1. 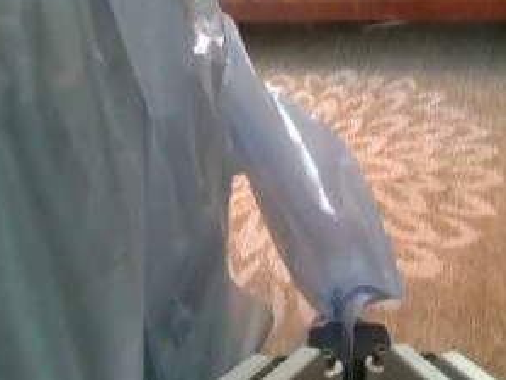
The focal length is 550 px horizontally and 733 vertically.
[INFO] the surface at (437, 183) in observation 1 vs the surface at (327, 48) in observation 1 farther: the surface at (327, 48) in observation 1
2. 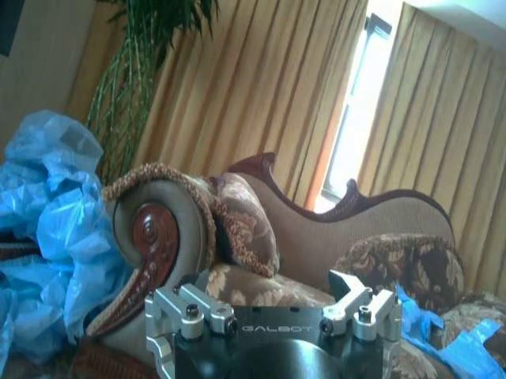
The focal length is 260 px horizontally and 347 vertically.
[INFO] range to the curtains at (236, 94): 221.1 cm
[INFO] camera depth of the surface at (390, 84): 233.4 cm
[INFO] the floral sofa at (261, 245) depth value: 92.5 cm
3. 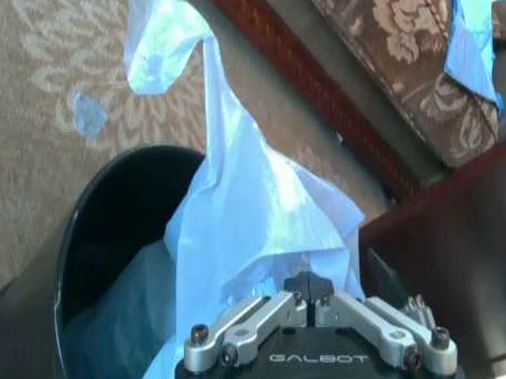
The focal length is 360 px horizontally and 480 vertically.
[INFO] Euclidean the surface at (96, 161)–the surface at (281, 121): 54.0 cm
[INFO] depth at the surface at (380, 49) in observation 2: 250.8 cm
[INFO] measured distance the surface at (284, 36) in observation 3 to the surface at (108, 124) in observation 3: 44.8 cm
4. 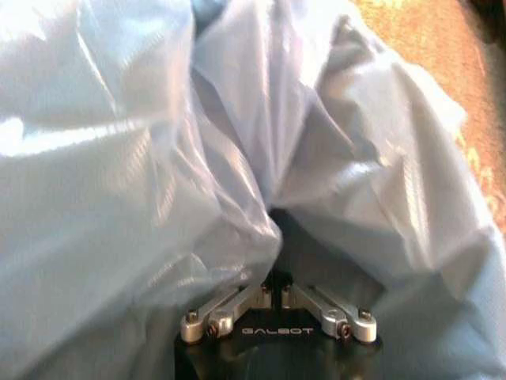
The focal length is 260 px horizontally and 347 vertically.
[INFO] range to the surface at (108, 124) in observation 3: 61.3 cm
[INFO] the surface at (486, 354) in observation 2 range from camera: 103.5 cm
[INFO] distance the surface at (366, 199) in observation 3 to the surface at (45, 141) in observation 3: 97.8 cm
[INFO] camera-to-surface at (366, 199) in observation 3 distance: 122.4 cm
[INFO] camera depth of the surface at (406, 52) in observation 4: 45.4 cm
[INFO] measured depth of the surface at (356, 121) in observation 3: 104.2 cm
